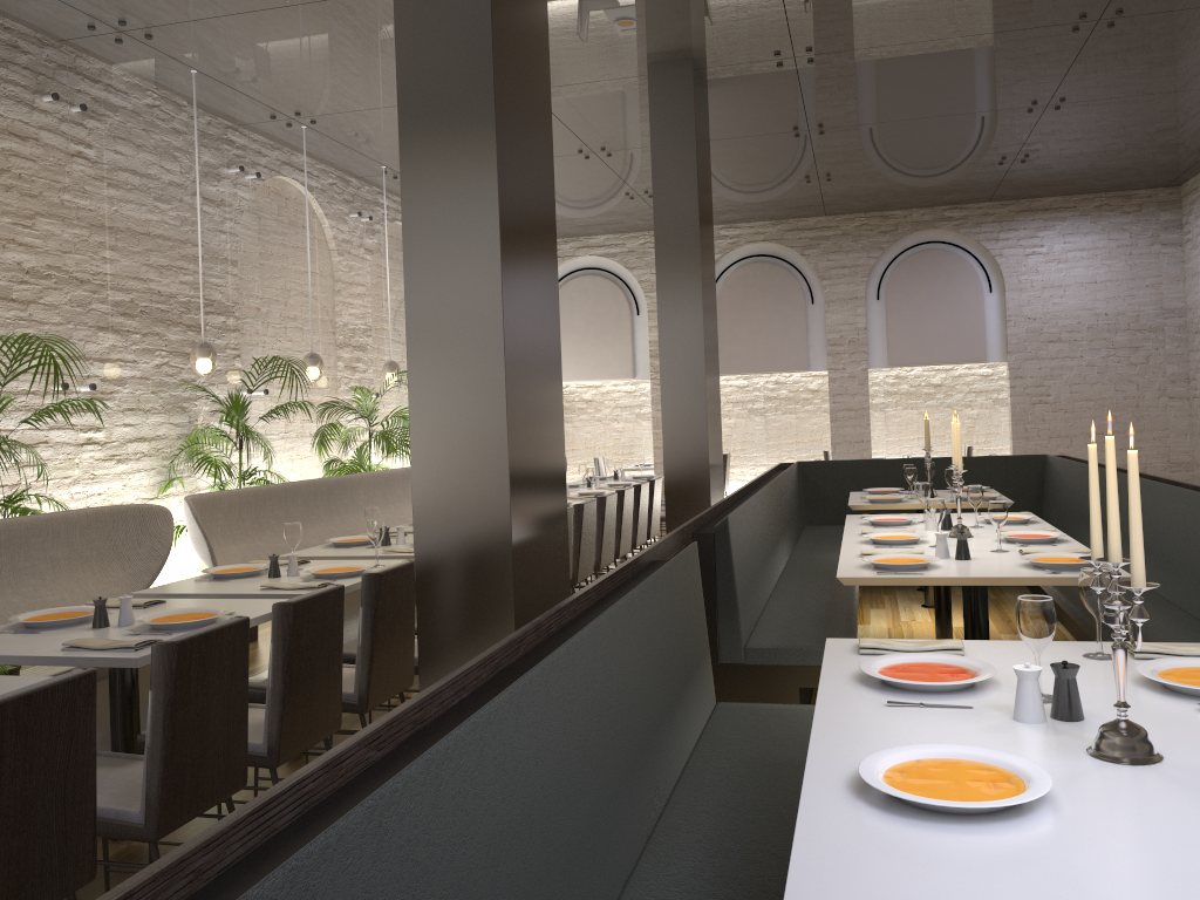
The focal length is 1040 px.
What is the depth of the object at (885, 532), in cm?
554.0
